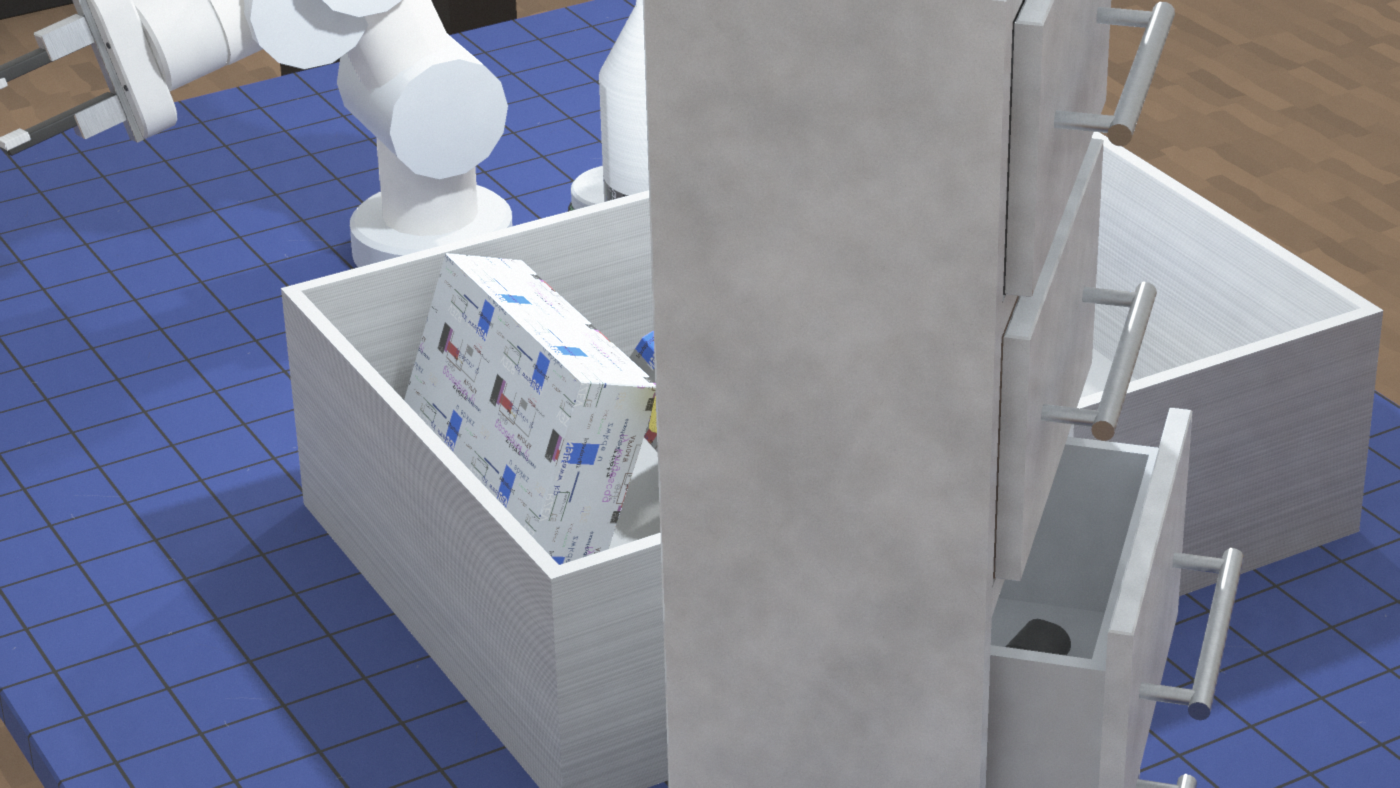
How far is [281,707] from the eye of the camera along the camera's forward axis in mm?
1854

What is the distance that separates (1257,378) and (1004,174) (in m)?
0.661

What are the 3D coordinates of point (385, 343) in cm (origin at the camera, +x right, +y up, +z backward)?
(-21.4, 3.4, -202.0)

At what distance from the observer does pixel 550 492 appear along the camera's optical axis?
73.46 inches

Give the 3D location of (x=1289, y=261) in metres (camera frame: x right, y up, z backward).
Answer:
(0.392, 0.088, -1.974)

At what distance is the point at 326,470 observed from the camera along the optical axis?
1990 mm

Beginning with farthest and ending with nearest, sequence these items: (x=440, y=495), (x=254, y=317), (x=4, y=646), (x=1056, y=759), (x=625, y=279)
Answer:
(x=254, y=317)
(x=625, y=279)
(x=4, y=646)
(x=440, y=495)
(x=1056, y=759)

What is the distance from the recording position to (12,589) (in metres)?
1.974

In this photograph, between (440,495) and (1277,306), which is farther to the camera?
(1277,306)

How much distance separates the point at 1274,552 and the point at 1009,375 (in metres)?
0.687

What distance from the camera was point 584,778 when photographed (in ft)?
5.737

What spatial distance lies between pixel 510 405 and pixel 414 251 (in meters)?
0.428

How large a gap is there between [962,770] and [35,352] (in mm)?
1063

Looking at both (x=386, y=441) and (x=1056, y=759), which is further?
(x=386, y=441)

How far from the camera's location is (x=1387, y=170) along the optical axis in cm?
406.0

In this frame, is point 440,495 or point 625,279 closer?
point 440,495

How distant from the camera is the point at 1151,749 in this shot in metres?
1.799

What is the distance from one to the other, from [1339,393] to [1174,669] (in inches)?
8.56

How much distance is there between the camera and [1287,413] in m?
1.912

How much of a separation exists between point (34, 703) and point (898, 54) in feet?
2.844

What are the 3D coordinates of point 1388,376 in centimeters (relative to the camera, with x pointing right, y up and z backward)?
(83.1, 2.1, -358.2)

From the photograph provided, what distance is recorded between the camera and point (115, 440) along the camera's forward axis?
7.009 ft

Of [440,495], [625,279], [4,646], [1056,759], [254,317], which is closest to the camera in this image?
[1056,759]
